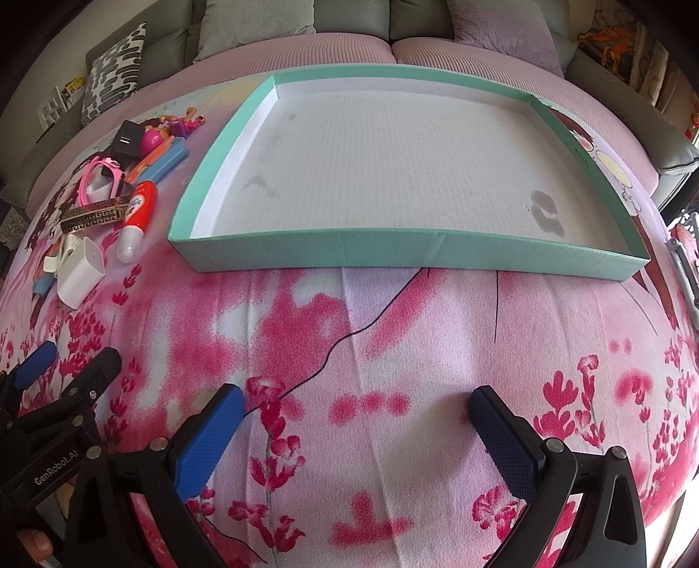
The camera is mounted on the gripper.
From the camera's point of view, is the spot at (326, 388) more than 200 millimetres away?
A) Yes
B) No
B)
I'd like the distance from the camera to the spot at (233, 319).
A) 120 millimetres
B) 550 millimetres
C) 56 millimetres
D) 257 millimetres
A)
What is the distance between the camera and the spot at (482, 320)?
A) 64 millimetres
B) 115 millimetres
B)
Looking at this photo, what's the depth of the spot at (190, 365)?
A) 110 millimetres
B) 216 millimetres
A)
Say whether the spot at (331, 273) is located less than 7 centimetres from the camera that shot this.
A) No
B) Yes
A)
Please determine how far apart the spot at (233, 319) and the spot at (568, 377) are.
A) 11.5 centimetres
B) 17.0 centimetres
B)
